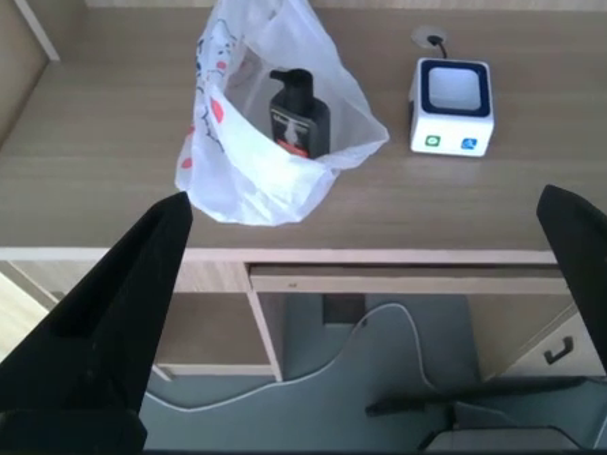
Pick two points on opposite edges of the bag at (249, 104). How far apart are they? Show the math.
Real size ~ 24.0 cm
Edges: (183, 146), (337, 51)
Apparent size = sqrt((337 - 183)**2 + (146 - 51)**2) = 181 px
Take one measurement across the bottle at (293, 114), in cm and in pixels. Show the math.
Real size ~ 6.4 cm
Edges: (271, 114), (328, 114)
Apparent size = 328 - 271 = 57 px
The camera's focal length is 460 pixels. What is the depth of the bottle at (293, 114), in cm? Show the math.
Depth = focal length * real size / apparent size = 460 * 6.4 / 57 = 51.6 cm
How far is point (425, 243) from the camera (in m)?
0.52
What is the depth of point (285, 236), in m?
0.52
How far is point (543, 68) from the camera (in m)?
0.70
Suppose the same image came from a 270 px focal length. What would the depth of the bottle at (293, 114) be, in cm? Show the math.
Depth = focal length * real size / apparent size = 270 * 6.4 / 57 = 30.3 cm
